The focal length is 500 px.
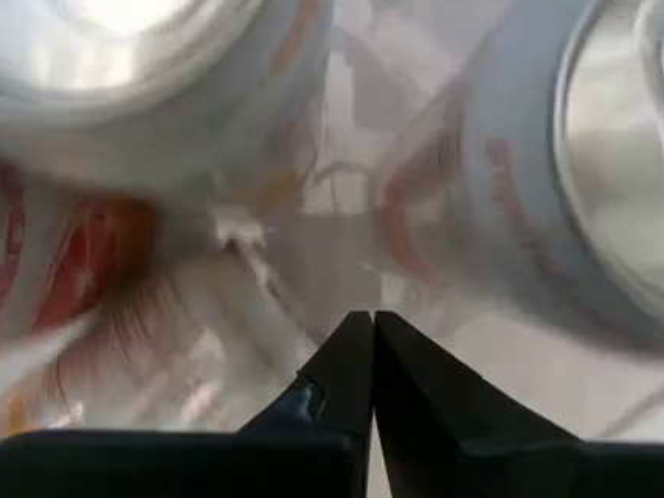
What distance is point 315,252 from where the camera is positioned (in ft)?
0.603

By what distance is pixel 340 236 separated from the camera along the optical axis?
185 millimetres

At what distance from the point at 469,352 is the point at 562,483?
15.9 centimetres

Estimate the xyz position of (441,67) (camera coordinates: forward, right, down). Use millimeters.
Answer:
(186, 40, -67)

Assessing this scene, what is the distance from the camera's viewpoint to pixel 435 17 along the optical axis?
0.186 meters

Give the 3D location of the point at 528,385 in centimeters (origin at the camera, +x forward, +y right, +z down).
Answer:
(19.1, 7.3, 5.1)

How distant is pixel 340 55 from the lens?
184 mm

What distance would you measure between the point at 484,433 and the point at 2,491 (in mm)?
48

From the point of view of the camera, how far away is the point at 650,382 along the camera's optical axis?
0.193 meters

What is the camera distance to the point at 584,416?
191 mm

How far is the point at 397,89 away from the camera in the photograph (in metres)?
0.185

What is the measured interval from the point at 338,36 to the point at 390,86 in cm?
2.6

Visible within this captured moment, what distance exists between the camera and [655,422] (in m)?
0.192

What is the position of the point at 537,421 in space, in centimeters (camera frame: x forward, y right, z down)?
(6.3, 2.5, 2.1)

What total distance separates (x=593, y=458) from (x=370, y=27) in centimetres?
17.8

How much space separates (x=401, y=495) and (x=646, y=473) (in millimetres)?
53

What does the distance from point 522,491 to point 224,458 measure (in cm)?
2.5

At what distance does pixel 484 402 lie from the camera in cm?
6.7
